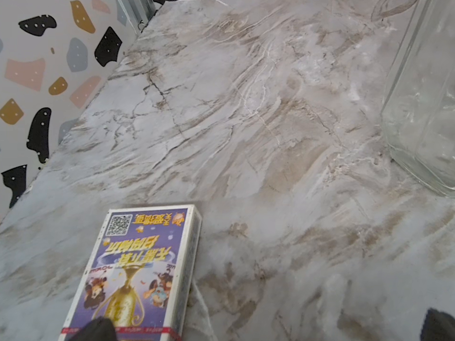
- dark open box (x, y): Can't see any dark open box.
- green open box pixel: Green open box not visible.
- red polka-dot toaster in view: False.
- printed card box in frame: True.
